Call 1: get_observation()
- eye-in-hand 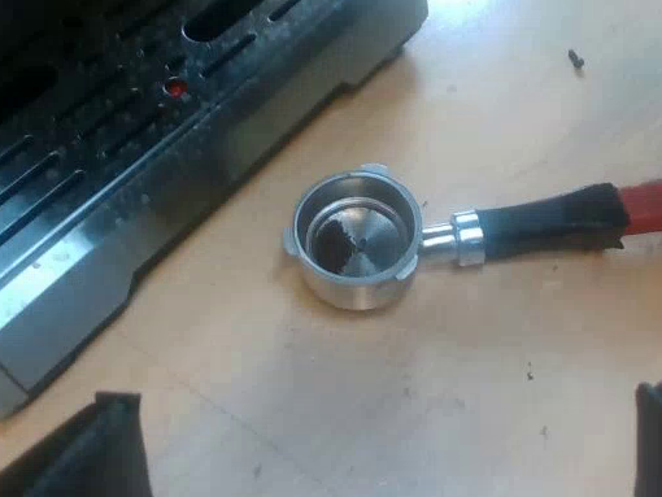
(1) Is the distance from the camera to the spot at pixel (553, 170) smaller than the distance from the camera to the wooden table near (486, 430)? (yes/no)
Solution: No.
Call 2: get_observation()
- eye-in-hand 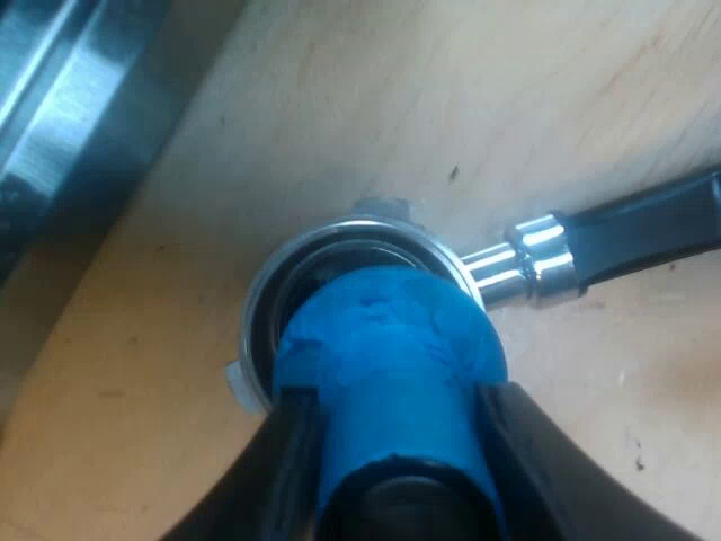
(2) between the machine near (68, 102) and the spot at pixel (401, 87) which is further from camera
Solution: The spot at pixel (401, 87).
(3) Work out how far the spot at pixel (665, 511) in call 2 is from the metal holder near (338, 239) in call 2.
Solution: 5.3 in.
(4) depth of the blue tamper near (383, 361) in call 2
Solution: 4.5 in.
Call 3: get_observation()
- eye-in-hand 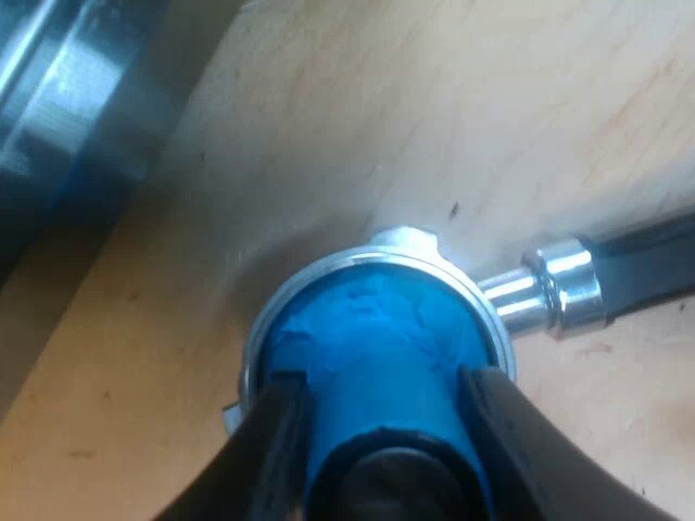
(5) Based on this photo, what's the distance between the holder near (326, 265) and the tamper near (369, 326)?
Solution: 0.8 in.
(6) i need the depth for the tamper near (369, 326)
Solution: 4.7 in.
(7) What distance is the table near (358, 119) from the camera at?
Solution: 6.8 in.
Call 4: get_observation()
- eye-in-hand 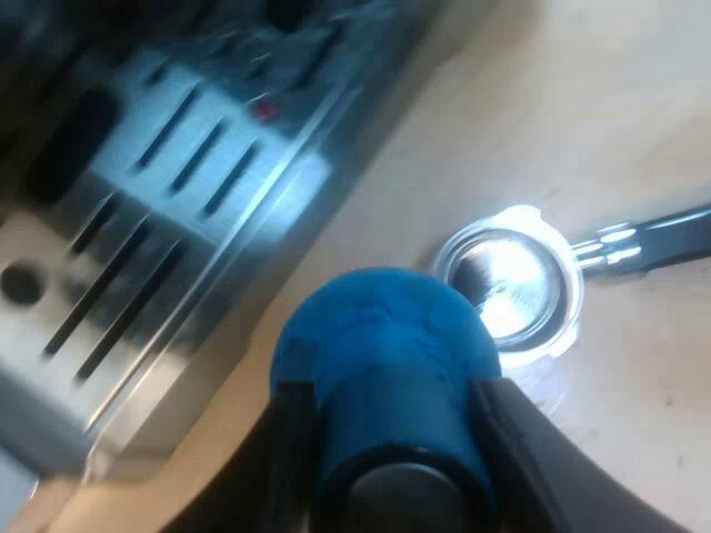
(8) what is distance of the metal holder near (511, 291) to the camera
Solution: 11.3 in.
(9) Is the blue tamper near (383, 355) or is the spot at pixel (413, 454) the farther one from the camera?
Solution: The blue tamper near (383, 355).
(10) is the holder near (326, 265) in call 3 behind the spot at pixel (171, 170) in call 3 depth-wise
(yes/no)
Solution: No.
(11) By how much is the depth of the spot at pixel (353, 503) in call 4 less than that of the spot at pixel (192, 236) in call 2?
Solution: 4.3 in.
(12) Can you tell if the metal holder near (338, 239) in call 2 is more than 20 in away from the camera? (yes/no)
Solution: No.
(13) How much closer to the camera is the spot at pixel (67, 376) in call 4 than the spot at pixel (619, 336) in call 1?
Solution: 4.6 in.
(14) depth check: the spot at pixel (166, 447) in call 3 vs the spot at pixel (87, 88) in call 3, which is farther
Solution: The spot at pixel (166, 447) in call 3.
